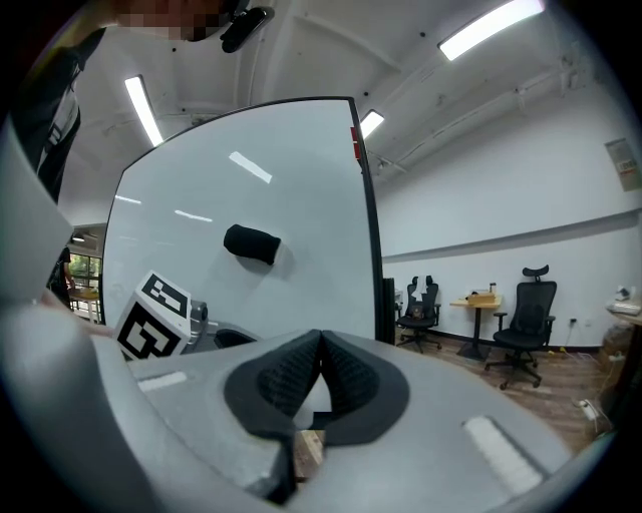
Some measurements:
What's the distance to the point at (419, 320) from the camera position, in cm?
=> 191.3 centimetres
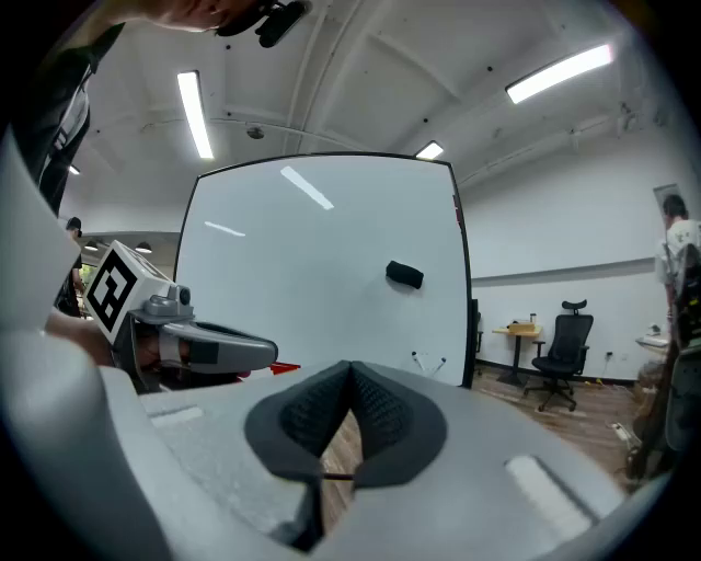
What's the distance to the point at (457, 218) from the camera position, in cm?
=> 54.3 centimetres
